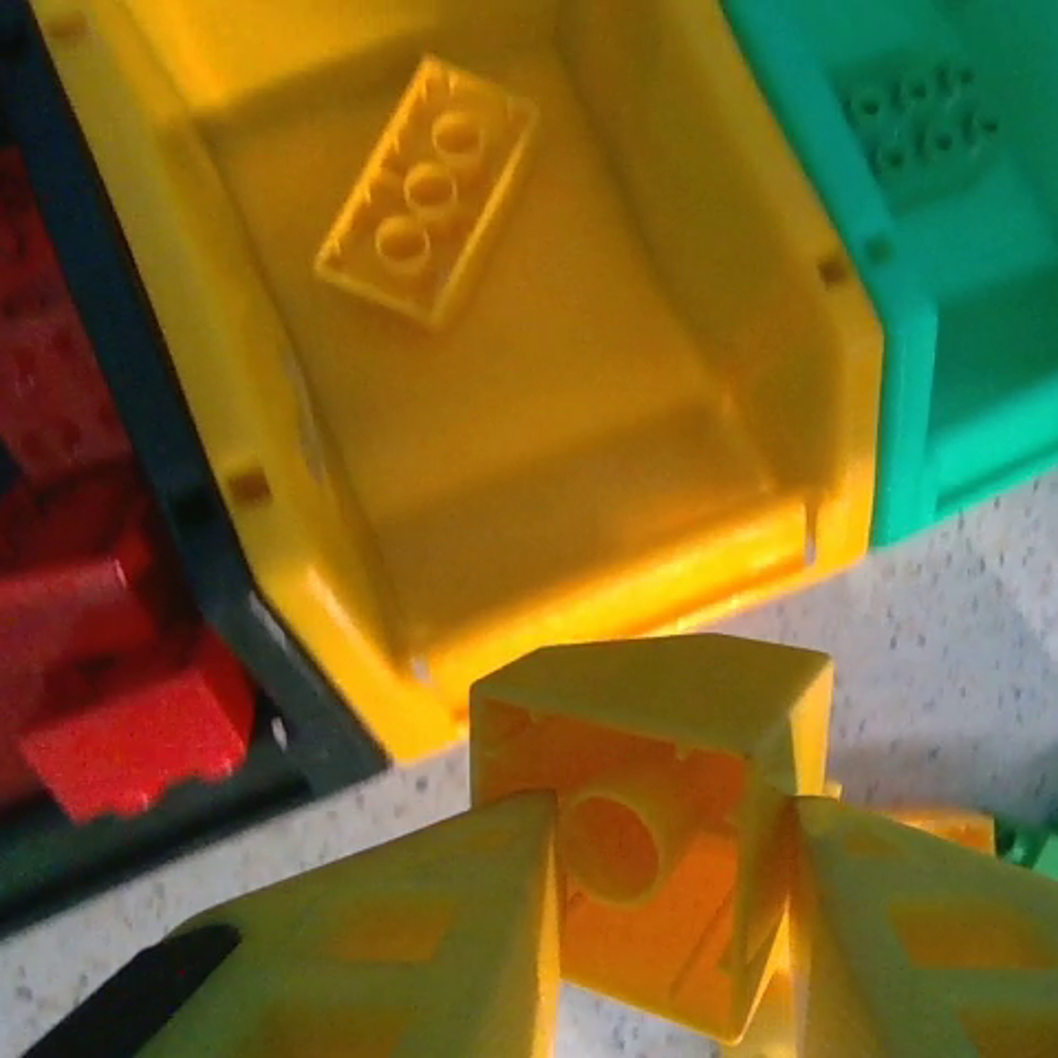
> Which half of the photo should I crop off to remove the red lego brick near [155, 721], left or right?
left
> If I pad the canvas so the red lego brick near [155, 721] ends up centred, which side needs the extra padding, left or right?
left
